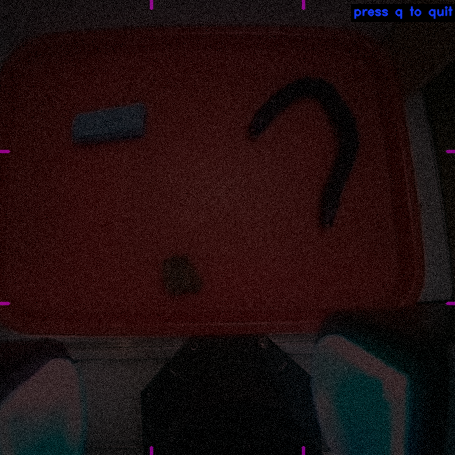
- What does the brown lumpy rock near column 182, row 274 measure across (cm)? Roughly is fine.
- Around 3 cm across.
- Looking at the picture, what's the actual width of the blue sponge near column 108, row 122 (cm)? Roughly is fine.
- That'd be about 3 cm.
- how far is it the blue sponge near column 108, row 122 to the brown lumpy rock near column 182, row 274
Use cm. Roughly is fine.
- Roughly 16 cm in a straight line.
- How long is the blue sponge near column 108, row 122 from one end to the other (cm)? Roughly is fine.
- Looks like 7 cm.
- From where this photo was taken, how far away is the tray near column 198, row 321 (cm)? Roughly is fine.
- Close to 27 cm.
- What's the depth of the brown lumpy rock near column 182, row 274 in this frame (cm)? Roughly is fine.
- Depth: 28 cm.
